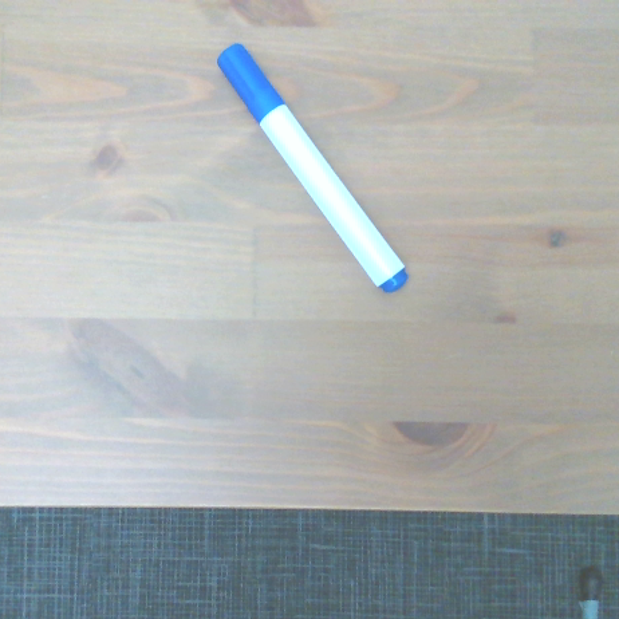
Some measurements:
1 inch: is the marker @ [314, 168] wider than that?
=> nope
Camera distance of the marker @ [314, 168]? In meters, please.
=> 0.362 meters
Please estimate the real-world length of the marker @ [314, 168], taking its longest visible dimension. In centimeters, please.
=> 13.2 centimeters
